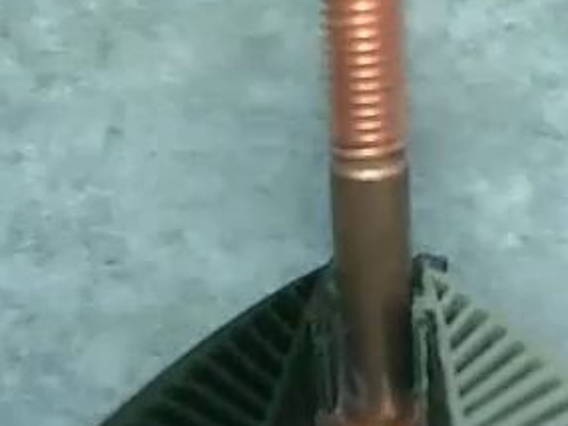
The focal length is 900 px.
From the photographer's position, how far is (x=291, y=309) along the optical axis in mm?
122

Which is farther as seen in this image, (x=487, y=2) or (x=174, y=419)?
(x=487, y=2)

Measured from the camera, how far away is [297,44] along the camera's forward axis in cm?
13.4

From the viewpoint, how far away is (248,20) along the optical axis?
0.439 ft

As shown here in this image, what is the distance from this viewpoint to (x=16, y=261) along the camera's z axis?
15.3 centimetres

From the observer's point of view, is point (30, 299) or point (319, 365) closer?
point (319, 365)

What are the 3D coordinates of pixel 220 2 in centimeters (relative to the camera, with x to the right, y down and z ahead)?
(-0.9, -3.1, 13.4)

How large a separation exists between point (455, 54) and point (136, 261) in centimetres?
6.1

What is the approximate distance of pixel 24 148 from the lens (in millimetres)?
145

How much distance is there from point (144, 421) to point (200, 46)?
60 millimetres

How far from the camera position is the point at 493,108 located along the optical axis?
0.440 ft

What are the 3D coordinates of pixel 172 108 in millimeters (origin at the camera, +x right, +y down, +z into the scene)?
(-17, -16, 140)

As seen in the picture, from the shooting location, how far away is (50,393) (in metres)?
0.16

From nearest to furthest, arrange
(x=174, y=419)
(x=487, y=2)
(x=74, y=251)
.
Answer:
(x=174, y=419) < (x=487, y=2) < (x=74, y=251)

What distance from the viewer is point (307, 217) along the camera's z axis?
0.473ft

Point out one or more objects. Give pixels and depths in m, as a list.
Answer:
- copper bolt (363, 64): 0.097 m

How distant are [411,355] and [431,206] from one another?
32 mm
